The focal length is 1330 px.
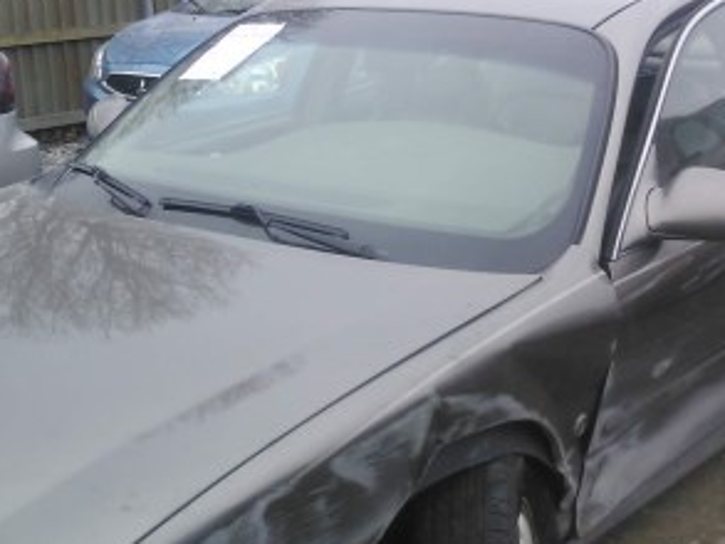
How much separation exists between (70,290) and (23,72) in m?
7.66

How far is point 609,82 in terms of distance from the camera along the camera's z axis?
335 cm

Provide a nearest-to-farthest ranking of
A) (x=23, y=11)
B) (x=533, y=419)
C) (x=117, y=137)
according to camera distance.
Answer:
1. (x=533, y=419)
2. (x=117, y=137)
3. (x=23, y=11)

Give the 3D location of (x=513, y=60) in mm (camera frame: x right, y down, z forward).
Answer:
(382, -538, 3475)

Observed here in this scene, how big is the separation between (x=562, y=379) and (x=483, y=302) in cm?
27

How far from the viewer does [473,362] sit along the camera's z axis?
2674 mm

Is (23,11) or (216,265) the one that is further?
(23,11)

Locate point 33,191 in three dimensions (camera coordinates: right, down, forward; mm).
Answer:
(-917, -224, 3680)

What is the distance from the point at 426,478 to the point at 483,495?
0.58 ft

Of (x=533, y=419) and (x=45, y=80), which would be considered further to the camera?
(x=45, y=80)

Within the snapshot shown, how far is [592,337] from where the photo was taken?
3020 millimetres

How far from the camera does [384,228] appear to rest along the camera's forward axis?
3108 millimetres

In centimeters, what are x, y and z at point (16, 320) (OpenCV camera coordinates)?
(-73, 10, 277)

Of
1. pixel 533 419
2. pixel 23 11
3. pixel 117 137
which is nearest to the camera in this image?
pixel 533 419

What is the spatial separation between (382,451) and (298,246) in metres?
0.75

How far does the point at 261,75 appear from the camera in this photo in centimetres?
385

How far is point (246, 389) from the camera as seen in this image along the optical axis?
246cm

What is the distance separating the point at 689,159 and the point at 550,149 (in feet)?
1.52

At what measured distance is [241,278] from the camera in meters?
2.91

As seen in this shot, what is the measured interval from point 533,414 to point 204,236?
0.89 metres

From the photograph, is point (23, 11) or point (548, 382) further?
point (23, 11)

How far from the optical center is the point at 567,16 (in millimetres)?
3542

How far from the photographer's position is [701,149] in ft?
11.8
